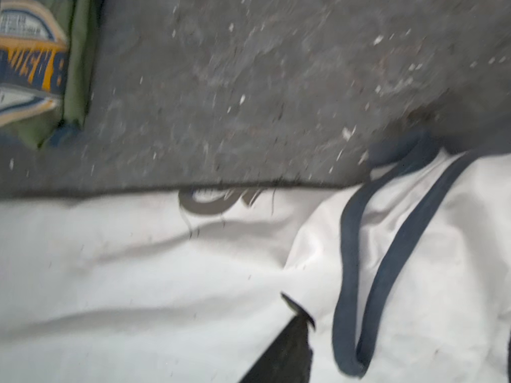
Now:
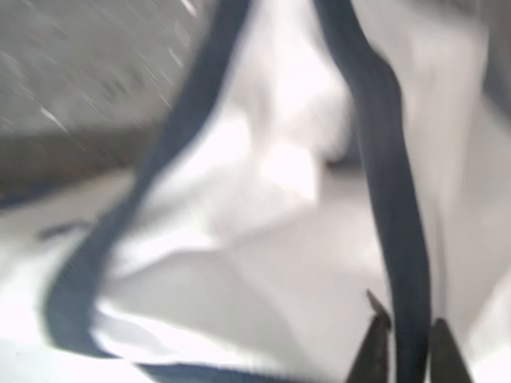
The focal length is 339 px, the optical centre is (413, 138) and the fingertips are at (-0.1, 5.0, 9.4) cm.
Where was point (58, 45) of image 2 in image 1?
[243, 143]
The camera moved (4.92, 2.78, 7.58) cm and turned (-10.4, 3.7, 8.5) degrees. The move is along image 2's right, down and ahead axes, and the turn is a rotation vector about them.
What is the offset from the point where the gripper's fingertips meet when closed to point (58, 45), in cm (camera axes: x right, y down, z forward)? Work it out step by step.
Match in image 1: (243, 143)
Lens distortion: small
With the camera's turn undone = (243, 143) rotated by (10.4, -3.7, -8.5) degrees = (211, 108)
Parallax in x = 211 - 58 = 153 px
Pixels from centre = 211 - 413 = -202 px
Depth = (focal length * move right - pixels from centre * move ahead) / parallax = (339 * 4.92 - (-202) * 7.58) / 153 = (1667.88 - (-1531.16)) / 153 = 3199.04 / 153 = 20.9 cm
Right of the camera ≈ -22.0 cm
Down from the camera ≈ -5.4 cm
From the fingertips = (right, down, depth) - fingertips = (-22.0, -5.4, 20.9) - (-0.1, 5.0, 9.4) = (-21.9, -10.4, 11.5) cm
Between the fingers? no
